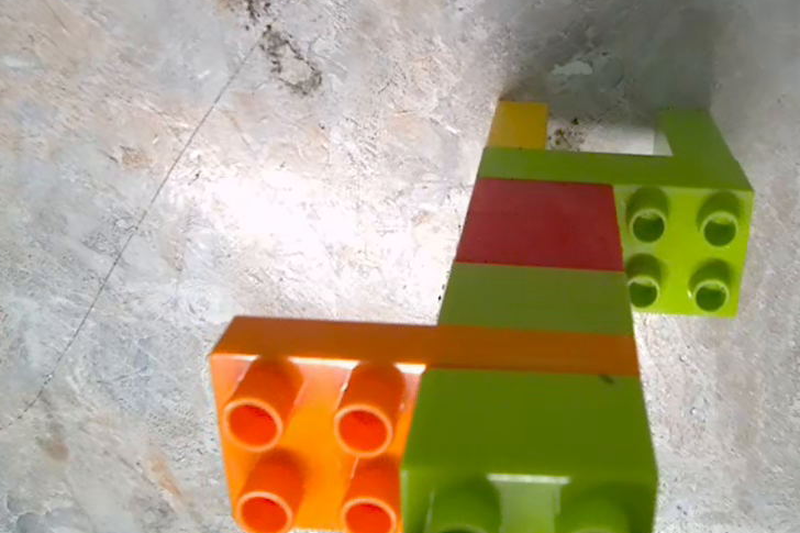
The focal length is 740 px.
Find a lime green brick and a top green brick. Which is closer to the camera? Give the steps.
Lime green brick: pixel (532, 479), depth ≈ 8.6 cm
Top green brick: pixel (686, 200), depth ≈ 17.1 cm
Compare the depths: 8.6 < 17.1
Closer to the camera: lime green brick
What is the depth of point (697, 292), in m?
0.177
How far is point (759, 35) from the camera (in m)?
0.210
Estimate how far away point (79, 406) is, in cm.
26.7
